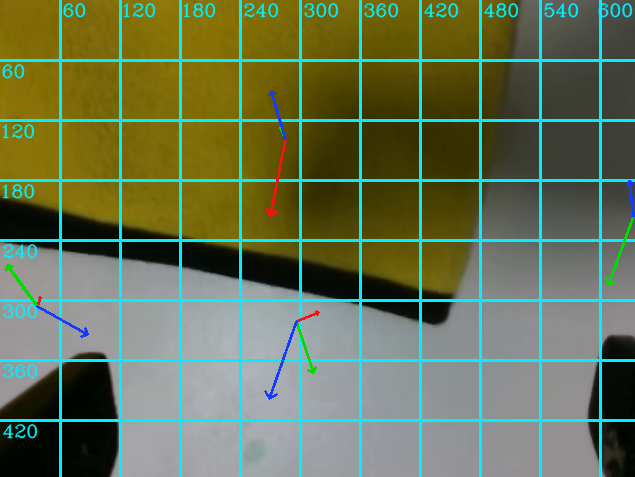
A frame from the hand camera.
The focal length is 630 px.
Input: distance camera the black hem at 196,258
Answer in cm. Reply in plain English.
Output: It's 19.8cm away.
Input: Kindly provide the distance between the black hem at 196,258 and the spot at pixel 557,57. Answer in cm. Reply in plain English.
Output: It's about 11.9cm.
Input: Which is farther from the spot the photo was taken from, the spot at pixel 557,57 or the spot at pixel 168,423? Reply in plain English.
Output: The spot at pixel 168,423, I'd say.
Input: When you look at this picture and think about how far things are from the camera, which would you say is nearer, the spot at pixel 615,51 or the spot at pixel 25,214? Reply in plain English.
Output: The closer one is the spot at pixel 615,51.
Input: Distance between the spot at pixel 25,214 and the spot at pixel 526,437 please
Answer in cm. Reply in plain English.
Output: It comes to 16.9cm.
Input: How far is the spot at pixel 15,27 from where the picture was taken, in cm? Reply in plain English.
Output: Maybe 18.7cm.
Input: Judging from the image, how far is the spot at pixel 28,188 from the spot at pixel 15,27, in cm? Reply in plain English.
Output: It's about 4.7cm.
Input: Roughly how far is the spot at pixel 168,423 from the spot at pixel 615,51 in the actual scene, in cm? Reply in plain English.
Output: It comes to 17.4cm.
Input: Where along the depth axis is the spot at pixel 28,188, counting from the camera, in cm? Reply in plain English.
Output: About 19.8cm from the camera.
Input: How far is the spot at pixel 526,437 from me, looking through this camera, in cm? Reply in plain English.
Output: Looks like 19.1cm.
